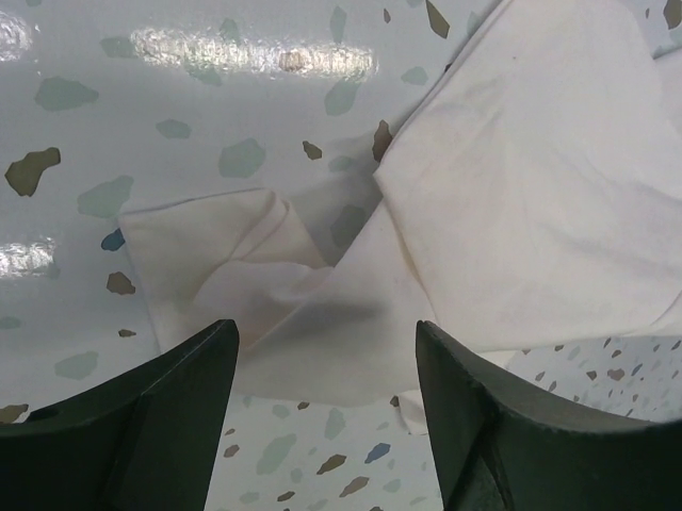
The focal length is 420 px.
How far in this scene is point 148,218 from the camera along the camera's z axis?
157mm

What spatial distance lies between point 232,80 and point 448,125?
103 mm

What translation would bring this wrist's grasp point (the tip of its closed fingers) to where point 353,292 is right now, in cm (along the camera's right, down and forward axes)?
(1.0, -1.0, 2.8)

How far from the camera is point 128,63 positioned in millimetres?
138

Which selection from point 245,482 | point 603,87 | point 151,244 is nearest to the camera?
point 151,244

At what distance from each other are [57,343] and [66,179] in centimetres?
6.3

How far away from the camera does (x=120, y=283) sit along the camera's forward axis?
0.526ft

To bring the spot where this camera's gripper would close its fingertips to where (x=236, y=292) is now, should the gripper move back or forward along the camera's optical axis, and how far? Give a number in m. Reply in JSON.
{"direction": "forward", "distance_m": 0.026}

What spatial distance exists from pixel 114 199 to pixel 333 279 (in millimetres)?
87

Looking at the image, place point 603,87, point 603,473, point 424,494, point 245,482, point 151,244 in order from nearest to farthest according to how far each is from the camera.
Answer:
point 603,473
point 151,244
point 245,482
point 603,87
point 424,494

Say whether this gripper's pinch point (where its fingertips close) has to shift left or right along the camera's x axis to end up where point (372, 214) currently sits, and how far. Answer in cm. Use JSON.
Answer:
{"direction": "right", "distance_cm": 1.9}

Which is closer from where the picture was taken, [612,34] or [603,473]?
[603,473]

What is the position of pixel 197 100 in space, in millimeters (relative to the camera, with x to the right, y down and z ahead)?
(-55, -58, 151)

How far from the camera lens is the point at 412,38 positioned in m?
0.181

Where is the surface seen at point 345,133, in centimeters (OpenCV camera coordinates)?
(-0.1, -5.5, 18.2)

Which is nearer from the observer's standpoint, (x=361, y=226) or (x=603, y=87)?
(x=361, y=226)

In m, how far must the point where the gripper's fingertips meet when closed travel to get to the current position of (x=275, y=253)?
0.052

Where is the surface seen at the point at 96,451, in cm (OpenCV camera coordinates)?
(-3.9, 3.0, 6.4)

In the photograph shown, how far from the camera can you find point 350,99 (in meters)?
0.177

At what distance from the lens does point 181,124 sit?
0.151m

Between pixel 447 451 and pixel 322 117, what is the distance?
0.134 metres

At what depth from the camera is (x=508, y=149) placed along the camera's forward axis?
22.2cm

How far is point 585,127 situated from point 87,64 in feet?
0.832

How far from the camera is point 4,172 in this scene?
133 millimetres

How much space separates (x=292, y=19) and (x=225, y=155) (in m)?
0.058

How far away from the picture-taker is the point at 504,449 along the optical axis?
0.068 metres

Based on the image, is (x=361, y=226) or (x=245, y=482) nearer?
(x=361, y=226)
